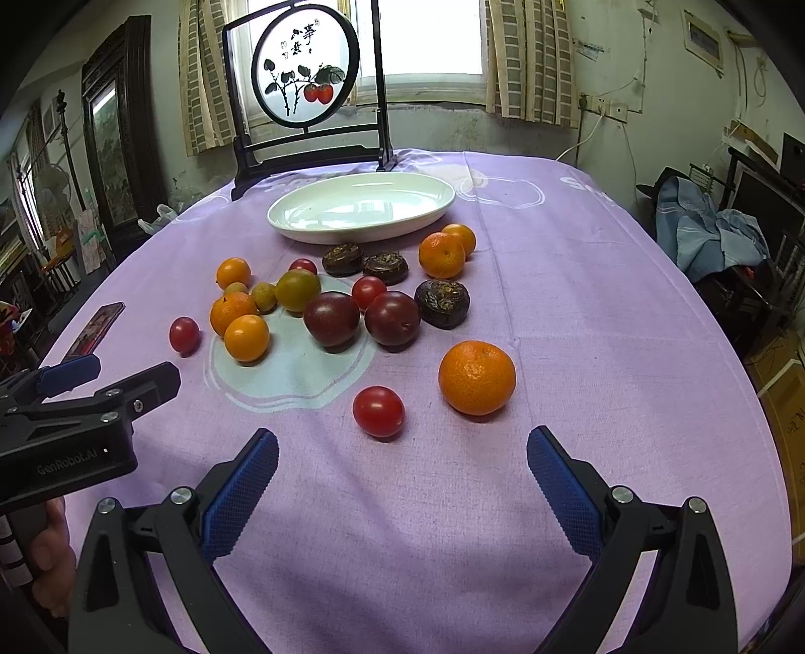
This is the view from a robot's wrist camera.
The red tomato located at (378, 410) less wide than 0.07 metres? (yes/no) yes
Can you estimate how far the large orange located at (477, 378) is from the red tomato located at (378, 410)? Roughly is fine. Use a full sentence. Going straight from the red tomato located at (378, 410) to the large orange located at (477, 378) covers 6 centimetres.
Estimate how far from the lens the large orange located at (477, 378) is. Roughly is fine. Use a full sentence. Seen from the camera, the large orange located at (477, 378) lies at a depth of 17 centimetres.
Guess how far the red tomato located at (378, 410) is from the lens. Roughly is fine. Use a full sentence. The estimated depth of the red tomato located at (378, 410) from the camera is 17 centimetres.
